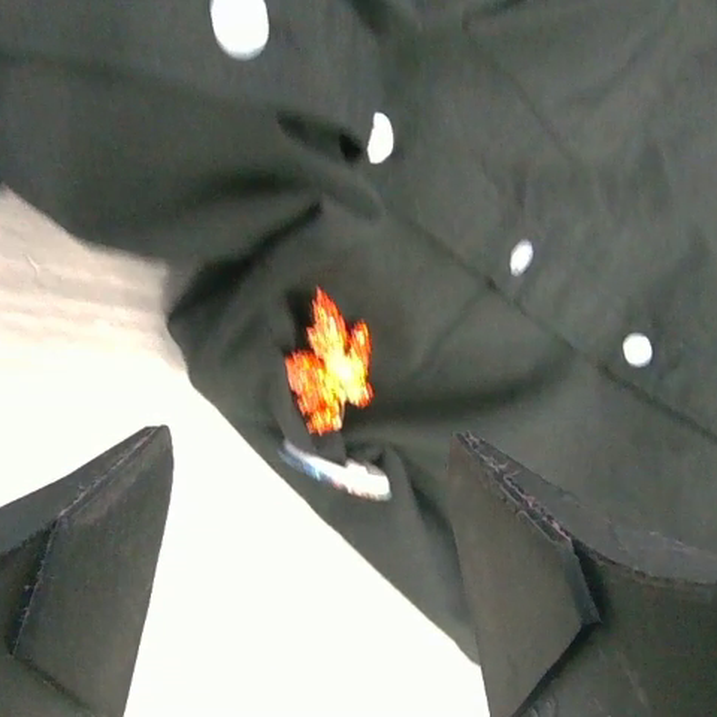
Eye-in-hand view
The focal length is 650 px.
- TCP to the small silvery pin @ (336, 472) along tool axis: 2.9 centimetres
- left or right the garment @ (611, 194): Right
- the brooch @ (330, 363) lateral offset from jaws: 0.8 centimetres to the right
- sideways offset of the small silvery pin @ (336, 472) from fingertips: 0.9 centimetres to the right
